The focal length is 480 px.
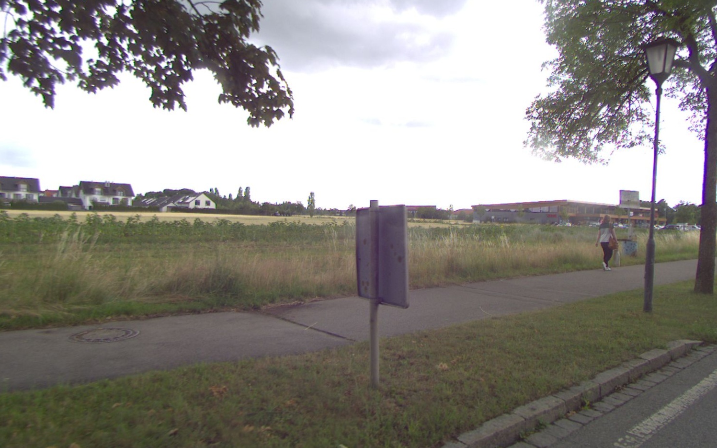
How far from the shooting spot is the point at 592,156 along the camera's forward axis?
13019mm

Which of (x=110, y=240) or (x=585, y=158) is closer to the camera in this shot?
(x=585, y=158)

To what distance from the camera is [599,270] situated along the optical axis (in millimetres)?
14391

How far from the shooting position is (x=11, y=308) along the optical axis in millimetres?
6079

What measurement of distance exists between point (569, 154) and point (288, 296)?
24.6 feet

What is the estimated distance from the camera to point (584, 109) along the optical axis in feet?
36.2

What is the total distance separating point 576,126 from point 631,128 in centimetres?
130

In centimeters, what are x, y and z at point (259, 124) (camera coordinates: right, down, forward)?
(-95, -92, 455)

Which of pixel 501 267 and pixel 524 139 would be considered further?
pixel 501 267

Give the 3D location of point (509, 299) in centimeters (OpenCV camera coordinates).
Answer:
(282, 136, 893)

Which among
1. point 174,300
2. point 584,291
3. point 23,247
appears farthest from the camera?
point 23,247

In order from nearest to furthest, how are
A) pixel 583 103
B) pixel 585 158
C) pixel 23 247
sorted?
pixel 583 103 < pixel 585 158 < pixel 23 247

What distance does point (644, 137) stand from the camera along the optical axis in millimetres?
11701

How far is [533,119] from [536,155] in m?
0.90

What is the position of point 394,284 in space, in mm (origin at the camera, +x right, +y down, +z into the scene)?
(768, 1228, 10092)

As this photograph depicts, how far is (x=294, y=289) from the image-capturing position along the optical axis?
8.74m

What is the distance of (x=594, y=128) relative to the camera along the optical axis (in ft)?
40.5

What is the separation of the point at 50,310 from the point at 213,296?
7.46ft

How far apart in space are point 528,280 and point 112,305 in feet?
30.3

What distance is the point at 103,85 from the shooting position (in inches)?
170

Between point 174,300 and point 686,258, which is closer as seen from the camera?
point 174,300

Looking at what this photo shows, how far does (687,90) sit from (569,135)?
3.14 meters

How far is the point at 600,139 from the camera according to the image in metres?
12.6
